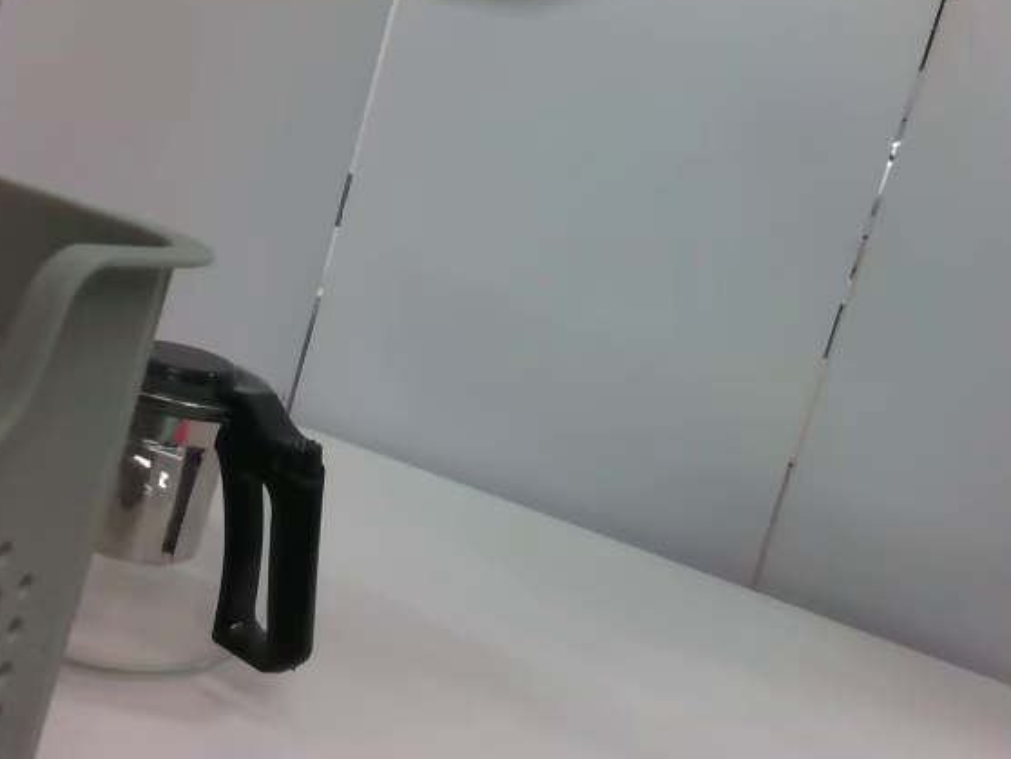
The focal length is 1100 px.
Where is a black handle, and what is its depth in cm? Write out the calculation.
Location: (267, 455)
Endpoints: (266, 671), (271, 390)
Span in the image = sqrt((271 - 266)**2 + (671 - 390)**2) = 281 px
Actual span ~ 11.1 cm
Depth = focal length * actual span / span in the image = 1100 * 11.1 / 281 = 43.5 cm
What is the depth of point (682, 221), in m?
0.827
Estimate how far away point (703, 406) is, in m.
0.833
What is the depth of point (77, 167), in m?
0.582
